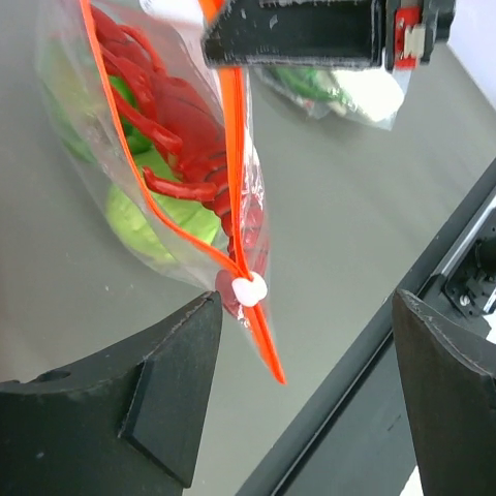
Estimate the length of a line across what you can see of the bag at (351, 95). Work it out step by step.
Actual span ≈ 15.6 cm
Edges: (274, 89), (403, 100)
Span in pixels = √((403 - 274)² + (100 - 89)²) = 129 px
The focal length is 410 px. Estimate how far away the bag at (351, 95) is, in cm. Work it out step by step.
Distance = focal length · actual span / span in pixels = 410 · 15.6 / 129 = 49.6 cm
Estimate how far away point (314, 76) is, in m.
0.48
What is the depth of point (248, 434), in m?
0.40
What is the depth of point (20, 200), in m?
0.35
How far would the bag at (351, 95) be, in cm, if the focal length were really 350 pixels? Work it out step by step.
Distance = focal length · actual span / span in pixels = 350 · 15.6 / 129 = 42.3 cm
